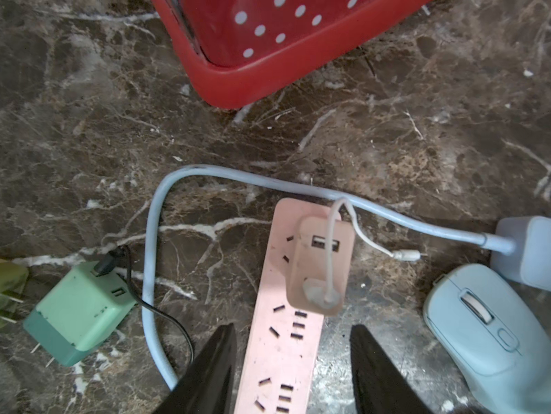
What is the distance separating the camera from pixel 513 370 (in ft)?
0.43

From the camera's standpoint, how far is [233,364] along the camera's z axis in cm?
9.5

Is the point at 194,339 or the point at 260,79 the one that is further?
the point at 194,339

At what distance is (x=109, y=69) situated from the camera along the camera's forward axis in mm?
187

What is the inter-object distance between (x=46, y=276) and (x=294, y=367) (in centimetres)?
19.0

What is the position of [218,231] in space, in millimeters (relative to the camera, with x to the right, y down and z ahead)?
(-42, 17, 178)

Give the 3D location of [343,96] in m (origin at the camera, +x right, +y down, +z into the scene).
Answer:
(0.054, -0.082, 0.179)

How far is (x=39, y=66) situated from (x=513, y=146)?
1.230 ft

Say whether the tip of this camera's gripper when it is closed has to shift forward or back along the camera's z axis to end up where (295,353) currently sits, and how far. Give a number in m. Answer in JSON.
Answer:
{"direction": "forward", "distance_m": 0.050}

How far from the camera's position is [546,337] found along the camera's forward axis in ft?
0.45

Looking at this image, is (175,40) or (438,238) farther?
(438,238)

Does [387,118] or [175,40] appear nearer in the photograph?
[175,40]

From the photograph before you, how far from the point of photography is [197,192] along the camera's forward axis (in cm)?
18.0

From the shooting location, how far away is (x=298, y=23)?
0.429 feet

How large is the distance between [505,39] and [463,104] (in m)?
0.06

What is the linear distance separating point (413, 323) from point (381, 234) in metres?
0.07

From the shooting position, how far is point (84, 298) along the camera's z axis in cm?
15.5

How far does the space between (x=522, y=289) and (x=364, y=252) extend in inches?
5.02

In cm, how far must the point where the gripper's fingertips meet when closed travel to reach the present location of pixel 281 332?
5.6

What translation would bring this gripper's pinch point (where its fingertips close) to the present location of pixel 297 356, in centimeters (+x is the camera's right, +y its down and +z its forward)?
(0.8, 3.7, 4.9)

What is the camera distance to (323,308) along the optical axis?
0.327 feet

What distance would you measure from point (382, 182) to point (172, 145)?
16.4 cm

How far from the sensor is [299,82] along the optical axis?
181mm

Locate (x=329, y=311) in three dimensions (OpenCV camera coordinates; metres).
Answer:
(0.024, 0.043, 0.099)

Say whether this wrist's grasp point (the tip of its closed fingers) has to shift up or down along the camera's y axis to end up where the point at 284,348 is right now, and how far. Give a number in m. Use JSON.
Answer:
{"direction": "down", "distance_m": 0.033}
